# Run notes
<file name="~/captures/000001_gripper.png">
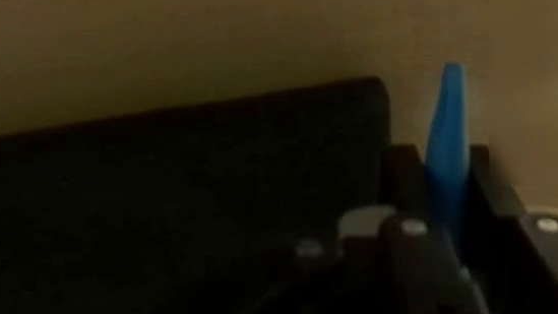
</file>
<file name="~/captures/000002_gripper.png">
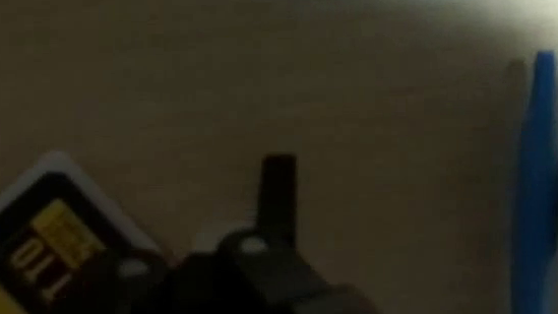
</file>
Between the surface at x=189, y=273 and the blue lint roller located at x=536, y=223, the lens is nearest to the surface at x=189, y=273.
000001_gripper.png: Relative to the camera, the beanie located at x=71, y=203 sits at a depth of 21.1cm.
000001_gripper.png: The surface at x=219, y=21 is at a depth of 21.7cm.
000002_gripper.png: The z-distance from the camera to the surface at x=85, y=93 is 16.9cm.
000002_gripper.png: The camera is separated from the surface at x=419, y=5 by 17.1cm.
